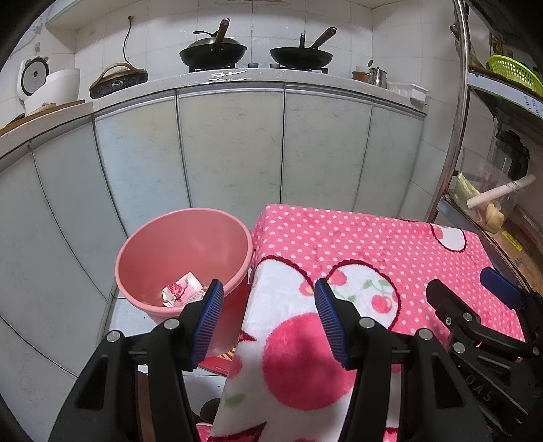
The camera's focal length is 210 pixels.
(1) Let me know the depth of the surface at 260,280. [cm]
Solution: Approx. 25.6 cm
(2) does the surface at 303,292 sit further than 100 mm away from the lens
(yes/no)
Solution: Yes
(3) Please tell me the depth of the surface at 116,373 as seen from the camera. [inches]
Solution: Approx. 1.7 in
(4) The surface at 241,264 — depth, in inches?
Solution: Approx. 14.6 in
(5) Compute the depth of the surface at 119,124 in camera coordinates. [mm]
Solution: Approx. 573 mm
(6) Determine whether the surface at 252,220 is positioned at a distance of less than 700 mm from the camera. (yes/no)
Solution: No
